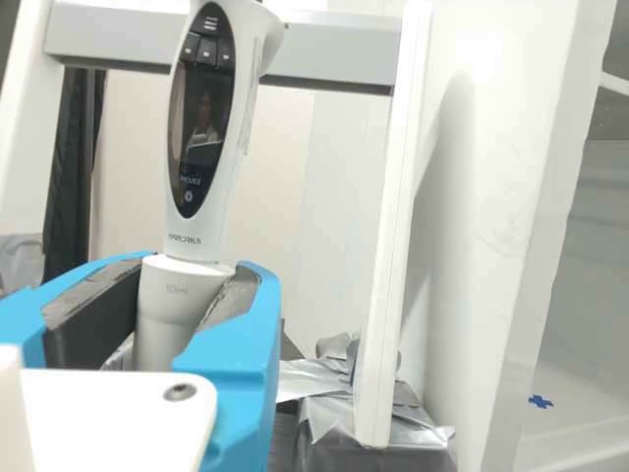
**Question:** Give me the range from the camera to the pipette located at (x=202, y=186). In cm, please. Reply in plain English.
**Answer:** The pipette located at (x=202, y=186) sits 11.6 centimetres from the camera.

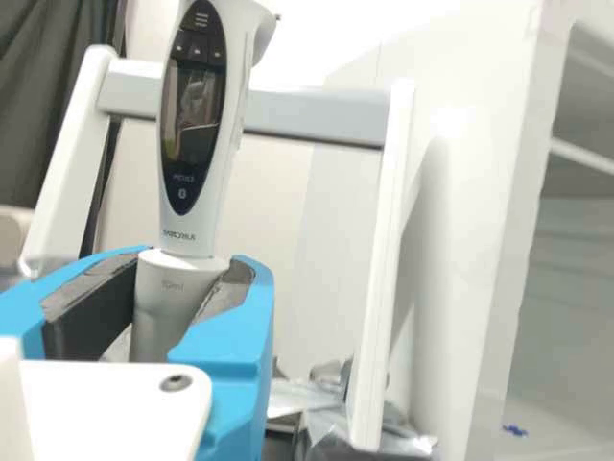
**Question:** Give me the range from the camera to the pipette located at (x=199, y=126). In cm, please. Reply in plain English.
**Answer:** The pipette located at (x=199, y=126) sits 11.1 centimetres from the camera.

